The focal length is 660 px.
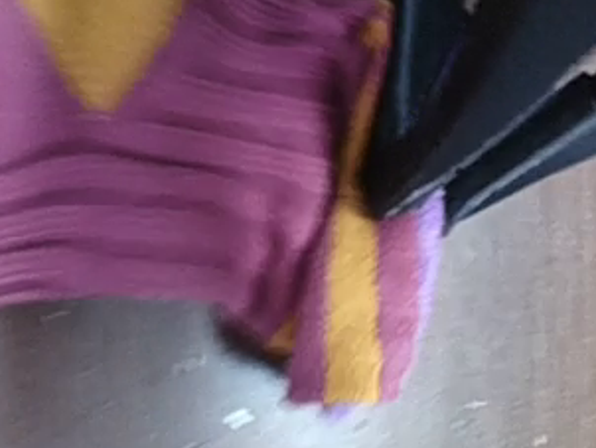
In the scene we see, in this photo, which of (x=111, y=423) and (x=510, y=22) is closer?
(x=510, y=22)

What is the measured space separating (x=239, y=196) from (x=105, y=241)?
3.1 centimetres

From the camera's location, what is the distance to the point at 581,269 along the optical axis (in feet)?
0.646

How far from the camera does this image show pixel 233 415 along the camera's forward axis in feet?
0.516

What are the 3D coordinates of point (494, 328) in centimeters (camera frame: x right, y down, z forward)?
(5.6, 3.1, 18.5)

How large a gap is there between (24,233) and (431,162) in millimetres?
83

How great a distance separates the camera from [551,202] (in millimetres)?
189

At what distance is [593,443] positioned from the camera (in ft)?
0.688

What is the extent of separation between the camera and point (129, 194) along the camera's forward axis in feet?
0.453

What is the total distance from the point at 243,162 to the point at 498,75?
0.061m

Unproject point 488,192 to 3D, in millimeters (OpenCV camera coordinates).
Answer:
(40, -6, 135)

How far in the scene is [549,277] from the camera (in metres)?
0.192

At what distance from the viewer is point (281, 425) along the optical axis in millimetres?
163

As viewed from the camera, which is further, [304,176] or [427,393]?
[427,393]

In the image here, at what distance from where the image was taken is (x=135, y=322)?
0.479ft

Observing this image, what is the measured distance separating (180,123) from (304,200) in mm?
32

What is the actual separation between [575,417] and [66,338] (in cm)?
16.2

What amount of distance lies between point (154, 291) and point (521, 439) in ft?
0.412

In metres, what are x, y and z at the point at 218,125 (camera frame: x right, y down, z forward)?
(-0.017, -0.021, 0.141)

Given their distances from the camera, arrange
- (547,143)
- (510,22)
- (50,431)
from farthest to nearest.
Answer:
1. (50,431)
2. (547,143)
3. (510,22)

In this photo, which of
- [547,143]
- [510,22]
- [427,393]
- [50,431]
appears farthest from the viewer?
[427,393]

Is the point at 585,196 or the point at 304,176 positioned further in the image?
the point at 585,196

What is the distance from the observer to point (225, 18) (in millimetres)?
140
